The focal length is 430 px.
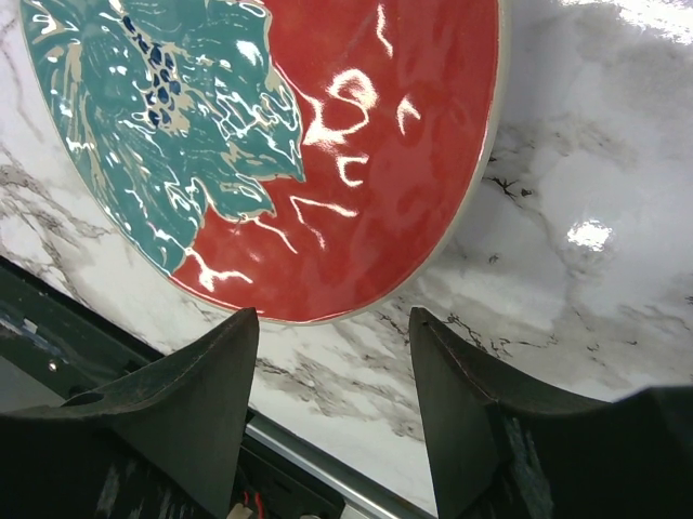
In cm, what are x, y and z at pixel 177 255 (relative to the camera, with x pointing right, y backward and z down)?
(-9.0, -22.2, -0.3)

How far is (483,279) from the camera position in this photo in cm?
18.2

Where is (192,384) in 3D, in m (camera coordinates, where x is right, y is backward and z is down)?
(-0.033, -0.088, 0.026)

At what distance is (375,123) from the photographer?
6.17 inches

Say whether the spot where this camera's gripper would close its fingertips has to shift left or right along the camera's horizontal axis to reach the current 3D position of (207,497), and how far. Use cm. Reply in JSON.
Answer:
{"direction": "left", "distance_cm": 2.7}

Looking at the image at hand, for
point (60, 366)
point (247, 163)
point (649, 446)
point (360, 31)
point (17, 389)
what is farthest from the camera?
point (17, 389)

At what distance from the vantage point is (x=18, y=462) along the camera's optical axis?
4.8 cm

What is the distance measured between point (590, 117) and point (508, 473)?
0.423 feet

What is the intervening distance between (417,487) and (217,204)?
20.2 cm

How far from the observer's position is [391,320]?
0.693 feet

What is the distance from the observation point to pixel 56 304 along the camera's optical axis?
0.344 metres

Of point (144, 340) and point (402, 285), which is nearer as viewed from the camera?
point (402, 285)

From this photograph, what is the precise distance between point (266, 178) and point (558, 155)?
0.391 feet

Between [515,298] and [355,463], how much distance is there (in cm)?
15.9

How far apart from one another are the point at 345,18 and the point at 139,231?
152 mm

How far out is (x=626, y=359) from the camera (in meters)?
0.172

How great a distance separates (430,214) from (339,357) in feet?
0.375

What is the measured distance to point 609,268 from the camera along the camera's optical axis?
0.160 m

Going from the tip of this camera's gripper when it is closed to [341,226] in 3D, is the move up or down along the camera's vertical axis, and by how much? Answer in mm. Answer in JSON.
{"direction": "up", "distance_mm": 34}

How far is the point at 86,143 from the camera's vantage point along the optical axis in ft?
0.704

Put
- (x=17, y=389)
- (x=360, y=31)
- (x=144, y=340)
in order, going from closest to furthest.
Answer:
(x=360, y=31), (x=144, y=340), (x=17, y=389)

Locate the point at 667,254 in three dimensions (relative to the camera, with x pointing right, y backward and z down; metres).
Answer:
(0.113, -0.150, -0.003)

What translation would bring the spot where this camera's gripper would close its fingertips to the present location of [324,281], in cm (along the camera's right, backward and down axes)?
(-0.5, -3.8, -1.1)

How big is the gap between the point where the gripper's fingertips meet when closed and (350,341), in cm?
8.3

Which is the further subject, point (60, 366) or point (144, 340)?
point (60, 366)

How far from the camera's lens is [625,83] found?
5.30 inches

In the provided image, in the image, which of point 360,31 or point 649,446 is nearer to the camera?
point 649,446
